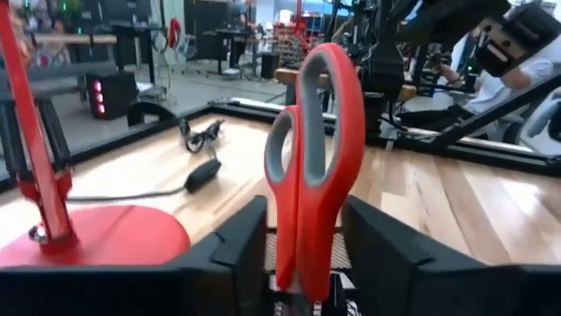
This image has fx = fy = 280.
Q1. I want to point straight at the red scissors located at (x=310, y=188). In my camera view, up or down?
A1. up

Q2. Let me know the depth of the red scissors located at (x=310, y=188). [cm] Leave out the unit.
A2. 9.8

